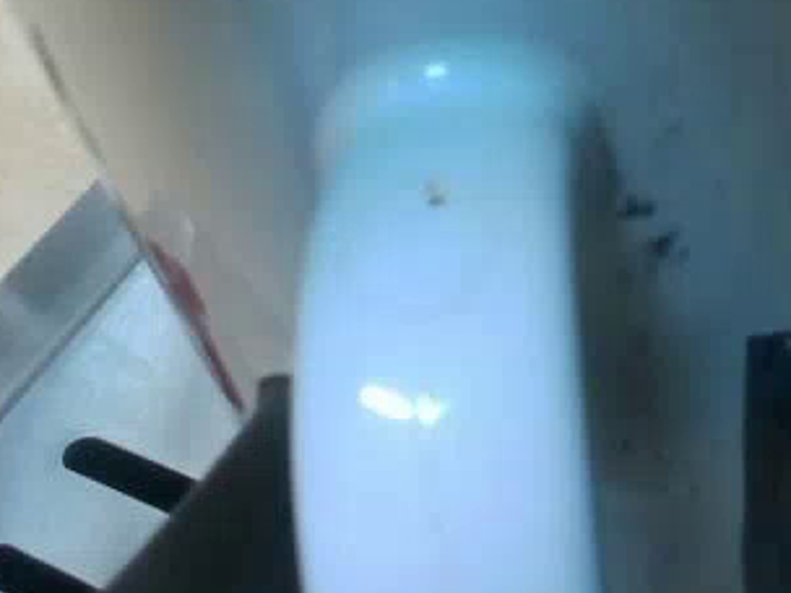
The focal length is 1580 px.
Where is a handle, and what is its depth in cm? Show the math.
Location: (438, 409)
Opposite edges: (295, 387), (579, 376)
Apparent span = √((579 − 295)² + (387 − 376)²) = 284 px
Real span ≈ 1.5 cm
Distance = focal length × real span ÷ apparent span = 1580 × 1.5 ÷ 284 = 8.3 cm
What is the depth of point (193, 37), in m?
0.11
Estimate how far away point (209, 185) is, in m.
0.12
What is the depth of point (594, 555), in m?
0.08
